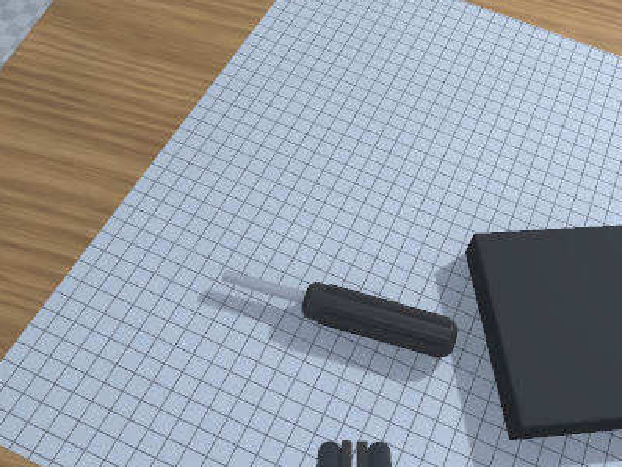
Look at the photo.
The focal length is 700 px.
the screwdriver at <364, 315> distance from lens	34.8 centimeters
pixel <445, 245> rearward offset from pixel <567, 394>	6.7 centimeters
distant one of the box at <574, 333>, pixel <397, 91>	pixel <397, 91>
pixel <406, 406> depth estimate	34.5 centimeters
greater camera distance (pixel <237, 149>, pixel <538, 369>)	pixel <237, 149>
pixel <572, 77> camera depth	47.1 centimeters
